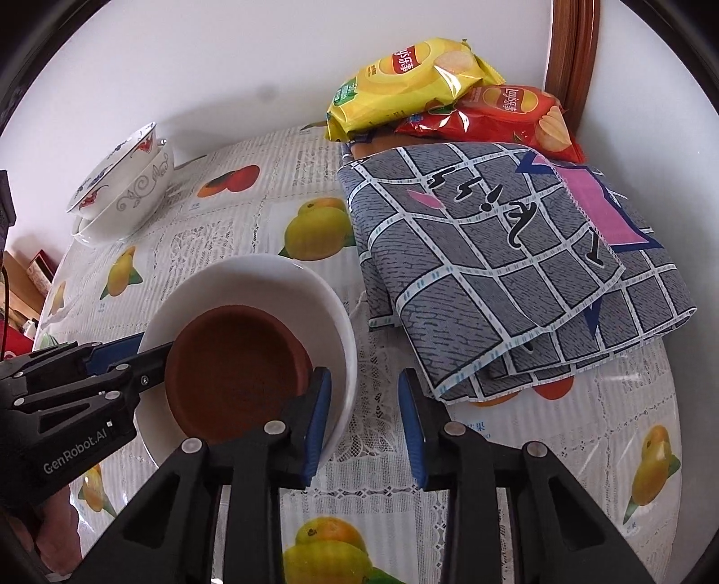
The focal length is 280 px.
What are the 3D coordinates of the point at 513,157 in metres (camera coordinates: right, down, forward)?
(0.114, -0.114, 0.169)

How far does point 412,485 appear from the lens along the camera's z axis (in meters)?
0.127

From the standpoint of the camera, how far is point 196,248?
0.227 metres

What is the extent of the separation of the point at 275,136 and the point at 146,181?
0.189 metres

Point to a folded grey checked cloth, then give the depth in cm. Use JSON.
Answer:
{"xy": [508, 265], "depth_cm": 14.8}

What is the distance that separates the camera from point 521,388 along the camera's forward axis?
12.4 cm

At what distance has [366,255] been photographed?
16.7 centimetres

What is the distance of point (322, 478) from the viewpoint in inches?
5.25

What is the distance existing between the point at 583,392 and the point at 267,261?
20.9cm

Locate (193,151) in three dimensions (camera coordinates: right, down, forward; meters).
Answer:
(-0.283, -0.256, 0.339)

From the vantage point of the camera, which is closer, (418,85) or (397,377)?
(397,377)

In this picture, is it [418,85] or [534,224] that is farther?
[418,85]

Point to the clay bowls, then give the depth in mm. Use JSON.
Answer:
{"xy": [234, 373], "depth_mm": 116}

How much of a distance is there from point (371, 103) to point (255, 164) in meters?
0.160

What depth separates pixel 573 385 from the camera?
0.137 metres

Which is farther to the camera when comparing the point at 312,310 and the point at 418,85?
the point at 418,85

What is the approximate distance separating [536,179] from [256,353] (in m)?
0.221

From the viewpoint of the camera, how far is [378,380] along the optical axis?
0.514 feet

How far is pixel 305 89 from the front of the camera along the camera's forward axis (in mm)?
295
